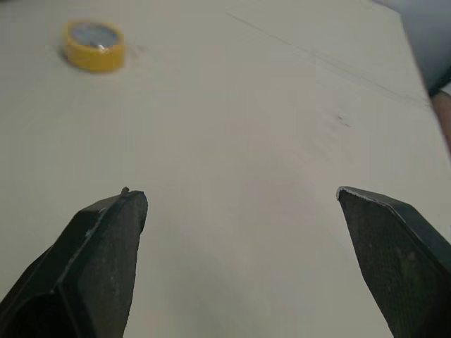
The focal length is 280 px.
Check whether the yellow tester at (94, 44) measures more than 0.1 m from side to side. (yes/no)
No.
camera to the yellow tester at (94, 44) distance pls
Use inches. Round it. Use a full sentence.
From the viewpoint of this photo, the yellow tester at (94, 44) is 9 in away.
